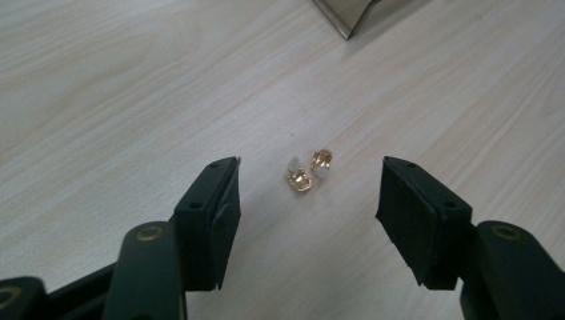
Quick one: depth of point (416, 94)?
0.179 metres
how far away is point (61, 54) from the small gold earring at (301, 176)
0.137 metres
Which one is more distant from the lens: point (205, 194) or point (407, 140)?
Point (407, 140)
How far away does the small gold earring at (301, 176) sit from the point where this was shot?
0.146 metres
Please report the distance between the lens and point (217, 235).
0.077 metres
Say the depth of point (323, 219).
0.145 metres
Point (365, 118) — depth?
0.167 metres
